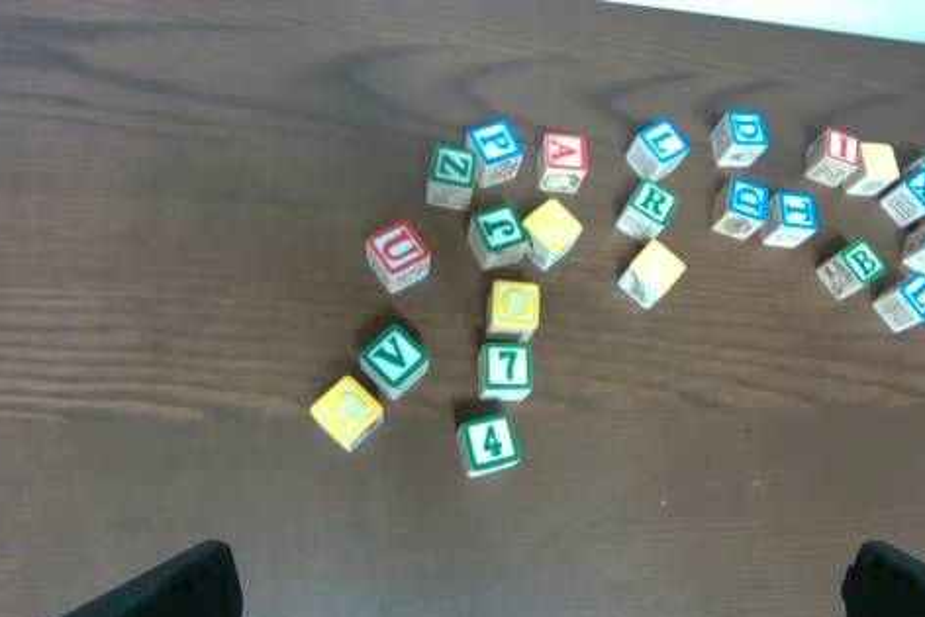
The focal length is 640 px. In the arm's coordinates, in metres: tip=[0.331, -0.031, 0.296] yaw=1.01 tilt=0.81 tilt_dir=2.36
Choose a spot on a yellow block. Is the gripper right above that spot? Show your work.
Yellow block: pixel (553, 226)
Where the gripper would land: (418, 570)
Error right in the picture ≈ 0.072 m
Error up in the picture ≈ 0.219 m
Picture right, in the arm's axes = (cos(yaw), sin(yaw)) = (cos(1.01), sin(1.01)) = (0.532, 0.847)
Picture up, in the arm's axes = (-sin(yaw), cos(yaw)) = (-0.847, 0.532)
Move = error right × picture right + error up × picture up = 0.072 × (0.532, 0.847) + 0.219 × (-0.847, 0.532) = (-0.147, 0.177) m
Goal = tip + move = (0.331, -0.031) + (-0.147, 0.177) = (0.184, 0.146) m
Distance to move = √((-0.147)² + 0.177²) = 0.230 m
Lined up (within 0.02 m)? 0.230 ≥ 0.02, so no
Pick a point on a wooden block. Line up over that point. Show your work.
Wooden block: pixel (347, 412)
Where the gripper would land: (418, 570)
Error right in the picture ≈ -0.047 m
Error up in the picture ≈ 0.085 m
Picture right, in the arm's axes = (cos(yaw), sin(yaw)) = (cos(1.01), sin(1.01)) = (0.532, 0.847)
Picture up, in the arm's axes = (-sin(yaw), cos(yaw)) = (-0.847, 0.532)
Move = error right × picture right + error up × picture up = -0.047 × (0.532, 0.847) + 0.085 × (-0.847, 0.532) = (-0.097, 0.005) m
Goal = tip + move = (0.331, -0.031) + (-0.097, 0.005) = (0.234, -0.026) m
Distance to move = √((-0.097)² + 0.005²) = 0.097 m
Lined up before moving (within 0.02 m)? 0.097 ≥ 0.02, so no
